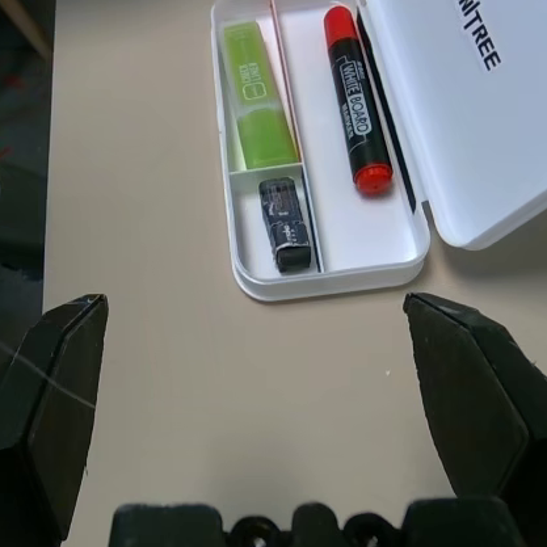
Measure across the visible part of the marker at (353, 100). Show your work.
Physical size ≈ 1.6 cm
Opposite edges: (339, 104), (372, 97)
Size in pixels = √((372 - 339)² + (104 - 97)²) = 34 px
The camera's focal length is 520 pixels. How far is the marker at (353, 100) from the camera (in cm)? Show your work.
Depth = focal length · physical size / size in pixels = 520 · 1.6 / 34 = 24.5 cm
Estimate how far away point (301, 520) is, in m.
0.062
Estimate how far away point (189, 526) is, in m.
0.061
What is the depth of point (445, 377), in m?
0.102
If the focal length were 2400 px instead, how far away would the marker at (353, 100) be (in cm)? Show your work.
Depth = focal length · physical size / size in pixels = 2400 · 1.6 / 34 = 112.9 cm
